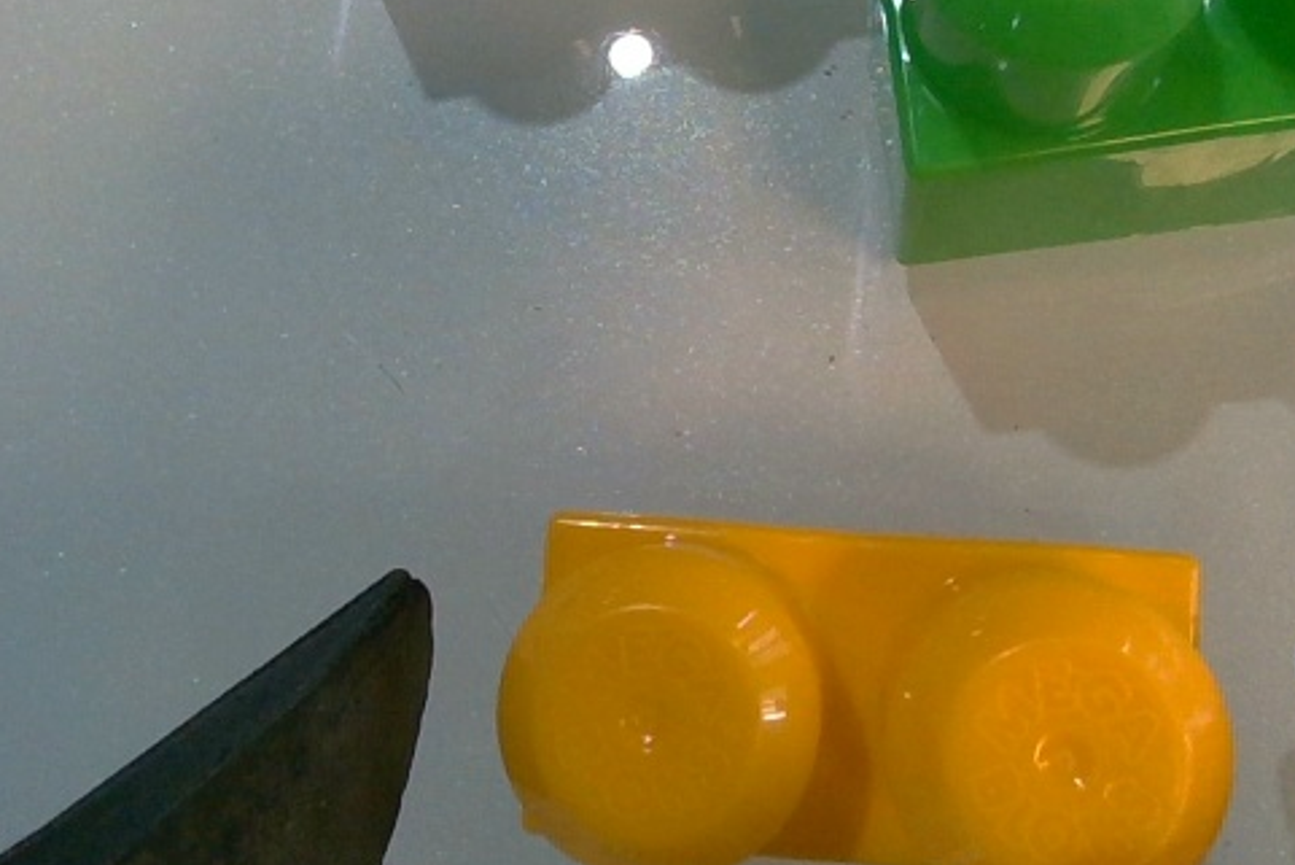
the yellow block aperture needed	29 millimeters
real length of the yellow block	55 millimeters
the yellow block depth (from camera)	78 millimeters
